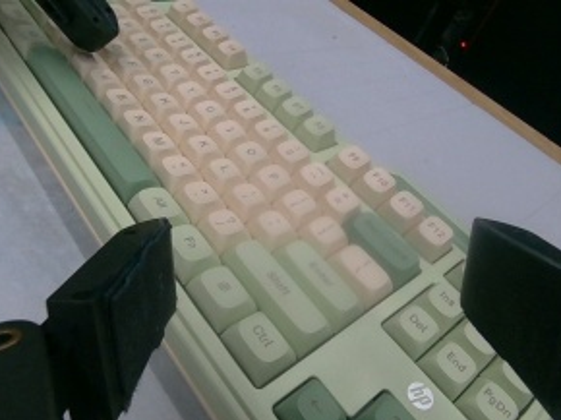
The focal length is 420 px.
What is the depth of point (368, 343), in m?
0.16
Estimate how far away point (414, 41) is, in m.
1.65
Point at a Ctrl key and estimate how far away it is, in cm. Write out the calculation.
Position in the image: (256, 343)
Opposite edges: (240, 322), (277, 374)
Size in the image = √((277 − 240)² + (374 − 322)²) = 64 px
Real size ≈ 2.2 cm
Distance from the camera = focal length × real size / size in the image = 420 × 2.2 / 64 = 14.4 cm
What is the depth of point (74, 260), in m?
0.18
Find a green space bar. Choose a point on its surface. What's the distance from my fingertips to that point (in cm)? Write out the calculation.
Where the fingertips would meet: pixel (318, 256), depth ≈ 11.2 cm
Green space bar: pixel (124, 169), depth ≈ 18.1 cm
Ahead = object depth − fingertip depth = 18.1 − 11.2 = 6.9 cm
Right of the fingertips ≈ -7.8 cm
Down from the fingertips ≈ -3.3 cm
Total distance = √(ahead² + right² + down²) = √(6.9² + (-7.8)² + (-3.3)²) = 10.9 cm
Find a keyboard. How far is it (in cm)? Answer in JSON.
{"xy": [341, 368], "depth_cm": 15.2}
